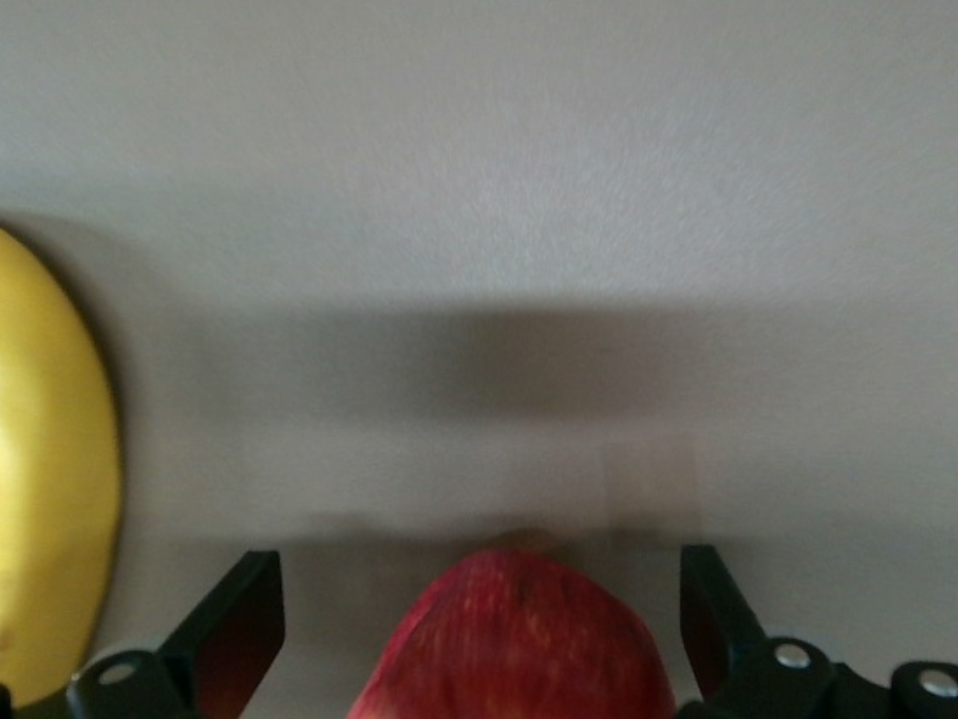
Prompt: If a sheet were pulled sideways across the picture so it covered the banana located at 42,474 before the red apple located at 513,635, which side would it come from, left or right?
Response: Left.

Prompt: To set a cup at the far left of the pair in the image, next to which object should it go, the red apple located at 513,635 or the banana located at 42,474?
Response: The banana.

